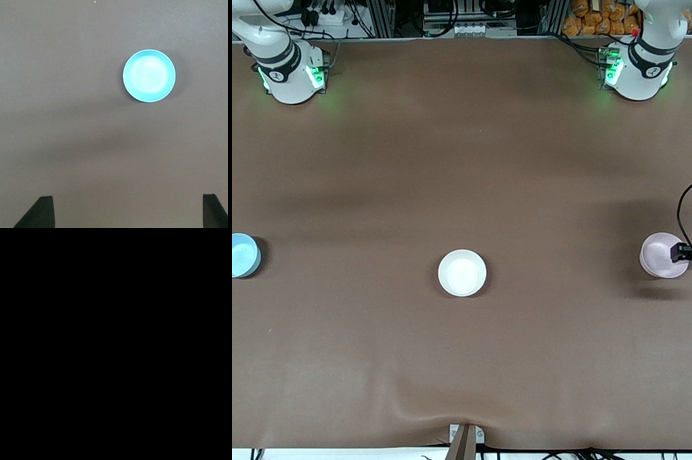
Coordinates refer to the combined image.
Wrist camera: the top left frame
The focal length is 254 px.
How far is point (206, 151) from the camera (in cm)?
65.6
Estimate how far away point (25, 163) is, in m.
0.667
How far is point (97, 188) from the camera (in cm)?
67.9
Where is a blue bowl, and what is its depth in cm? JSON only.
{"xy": [149, 76], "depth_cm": 60.9}
